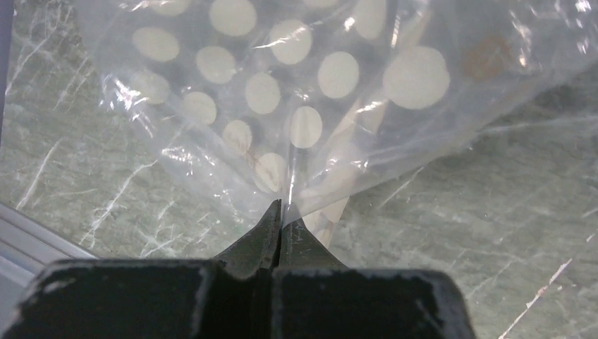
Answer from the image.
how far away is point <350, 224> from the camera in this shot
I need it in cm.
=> around 25.4 centimeters
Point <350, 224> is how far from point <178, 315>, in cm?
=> around 23.2 centimeters
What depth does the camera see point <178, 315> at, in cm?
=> around 3.1 centimeters
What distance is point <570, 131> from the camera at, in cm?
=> around 20.5 centimeters
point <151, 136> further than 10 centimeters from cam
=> yes
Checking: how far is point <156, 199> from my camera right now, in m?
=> around 0.287 meters
